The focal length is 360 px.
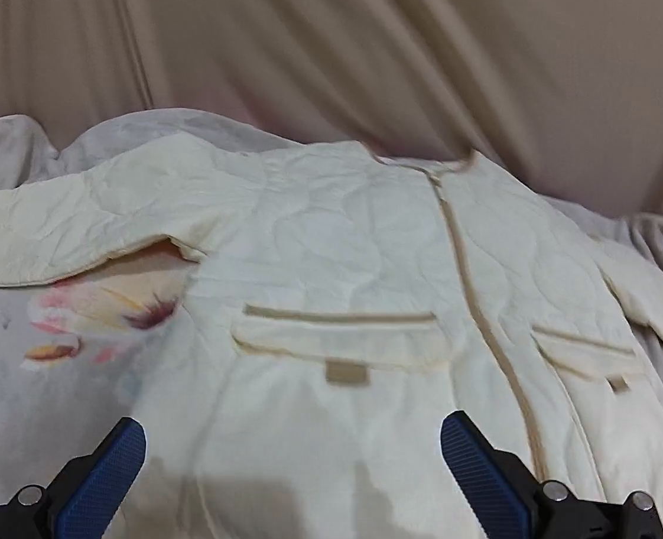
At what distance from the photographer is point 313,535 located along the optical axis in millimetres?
138

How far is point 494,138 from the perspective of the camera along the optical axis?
0.528 meters

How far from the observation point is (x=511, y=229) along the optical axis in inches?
16.28

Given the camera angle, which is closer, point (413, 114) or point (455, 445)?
point (455, 445)

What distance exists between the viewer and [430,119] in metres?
0.513

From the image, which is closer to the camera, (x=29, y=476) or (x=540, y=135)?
(x=29, y=476)

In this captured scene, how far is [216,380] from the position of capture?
0.207m

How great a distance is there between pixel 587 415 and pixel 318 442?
0.734ft

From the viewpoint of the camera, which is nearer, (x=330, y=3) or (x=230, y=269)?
(x=230, y=269)

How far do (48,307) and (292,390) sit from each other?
9.46 inches

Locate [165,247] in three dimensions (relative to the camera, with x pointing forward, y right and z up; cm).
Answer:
(33.3, -16.3, 2.5)

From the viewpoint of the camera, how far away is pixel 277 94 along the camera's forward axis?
500mm

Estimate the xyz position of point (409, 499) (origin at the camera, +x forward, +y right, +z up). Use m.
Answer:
(0.160, 0.044, -0.118)

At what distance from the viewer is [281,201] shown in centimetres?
37.9

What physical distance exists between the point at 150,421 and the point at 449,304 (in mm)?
261

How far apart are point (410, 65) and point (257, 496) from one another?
1.714 ft

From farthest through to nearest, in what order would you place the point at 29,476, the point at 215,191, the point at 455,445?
the point at 215,191
the point at 29,476
the point at 455,445

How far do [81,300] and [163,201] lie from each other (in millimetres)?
124

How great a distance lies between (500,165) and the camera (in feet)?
1.866

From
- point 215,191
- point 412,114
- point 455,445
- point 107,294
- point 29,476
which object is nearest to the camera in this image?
point 455,445

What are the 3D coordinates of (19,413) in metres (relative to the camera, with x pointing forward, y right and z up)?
(0.166, -0.212, -0.093)

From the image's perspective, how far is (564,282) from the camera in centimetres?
36.3

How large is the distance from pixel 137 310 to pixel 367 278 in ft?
0.661
